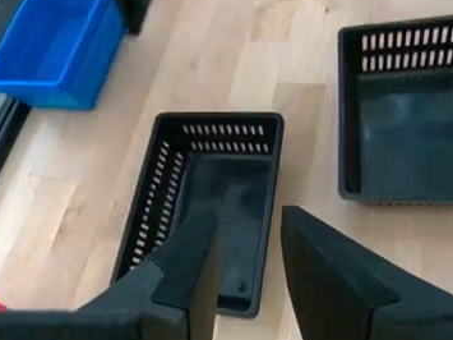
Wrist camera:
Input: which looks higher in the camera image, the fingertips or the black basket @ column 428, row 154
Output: the black basket @ column 428, row 154
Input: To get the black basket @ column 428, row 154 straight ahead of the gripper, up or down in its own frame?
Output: down
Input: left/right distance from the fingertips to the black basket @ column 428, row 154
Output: right 6.4 inches
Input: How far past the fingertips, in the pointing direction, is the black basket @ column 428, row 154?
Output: 8.5 inches
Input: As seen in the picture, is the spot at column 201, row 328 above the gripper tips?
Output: no
